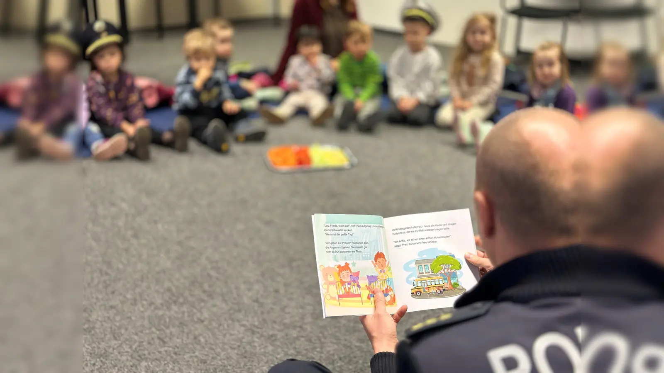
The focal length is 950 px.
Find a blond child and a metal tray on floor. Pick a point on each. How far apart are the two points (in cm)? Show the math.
Blond child: at (473, 78), depth ≈ 491.2 cm
Metal tray on floor: at (310, 167), depth ≈ 421.3 cm
Difference in the image plane ≈ 95.5 cm
Depth difference = 491.2 - 421.3 = 69.9 cm
Straight-line distance = √(difference in the image plane² + depth difference²) = √(95.5² + 69.9²) = 118.3 cm
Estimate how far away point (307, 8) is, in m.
5.490
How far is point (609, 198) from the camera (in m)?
1.464
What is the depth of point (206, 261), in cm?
330.2
